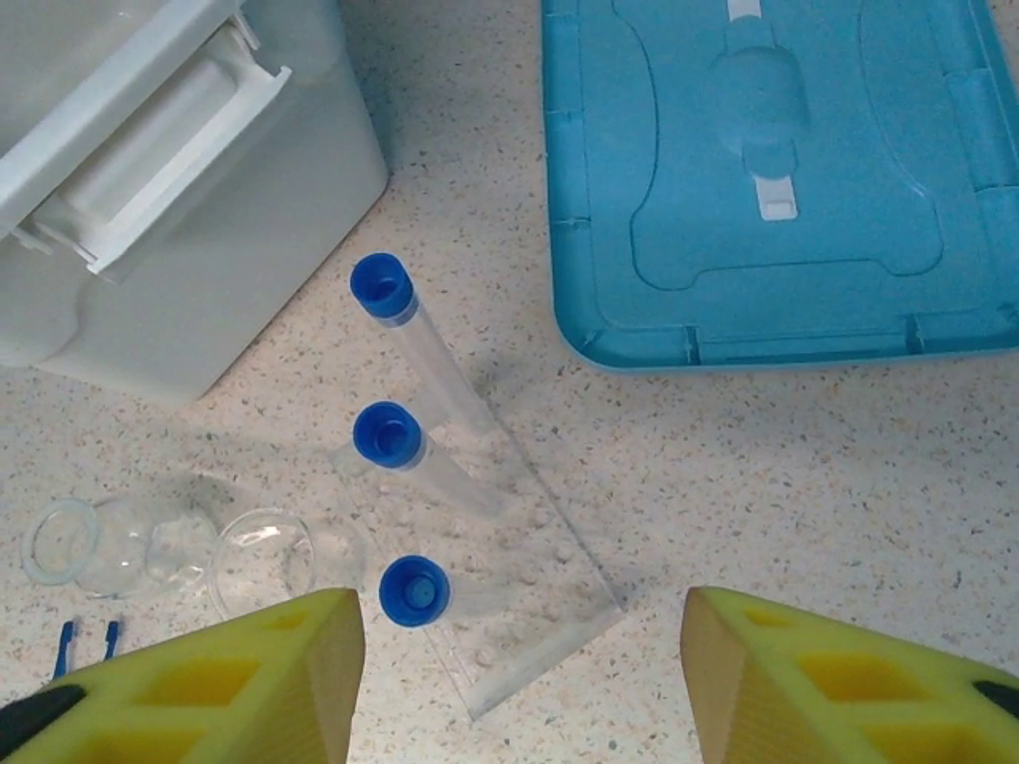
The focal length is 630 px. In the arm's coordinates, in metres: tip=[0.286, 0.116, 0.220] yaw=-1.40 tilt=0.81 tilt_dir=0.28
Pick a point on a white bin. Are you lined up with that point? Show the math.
White bin: pixel (193, 158)
Going straight down, the gripper lands at: (571, 613)
Error right in the picture ≈ -0.122 m
Error up in the picture ≈ 0.153 m
Picture right, in the arm's axes = (cos(yaw), sin(yaw)) = (cos(-1.40), sin(-1.40)) = (0.170, -0.985)
Picture up, in the arm's axes = (-sin(yaw), cos(yaw)) = (0.985, 0.170)
Move = error right × picture right + error up × picture up = -0.122 × (0.170, -0.985) + 0.153 × (0.985, 0.170) = (0.130, 0.146) m
Goal = tip + move = (0.286, 0.116) + (0.130, 0.146) = (0.416, 0.262) m
Length of the move = √(0.130² + 0.146²) = 0.195 m
Lined up (within 0.02 m)? 0.195 ≥ 0.02, so no
